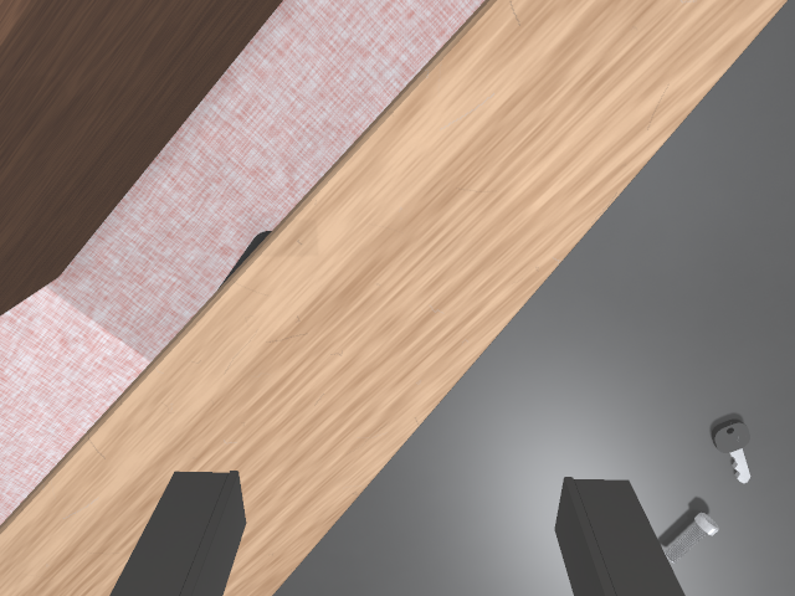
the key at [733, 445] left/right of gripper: right
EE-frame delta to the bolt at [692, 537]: 0.169 m to the right; 0.178 m down; 0.149 m forward
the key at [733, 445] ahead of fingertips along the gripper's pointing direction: 0.157 m
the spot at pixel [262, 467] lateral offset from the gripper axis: 0.077 m to the left
